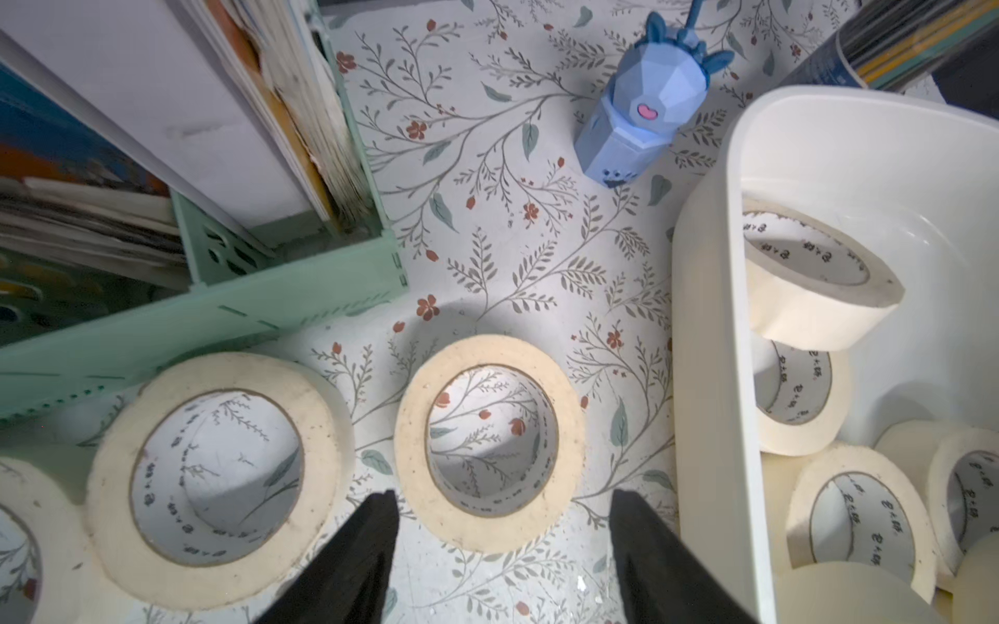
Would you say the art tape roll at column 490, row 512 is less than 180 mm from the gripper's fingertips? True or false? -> True.
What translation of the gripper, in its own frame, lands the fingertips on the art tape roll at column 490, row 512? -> Left by 4 mm, down by 100 mm, forward by 69 mm.
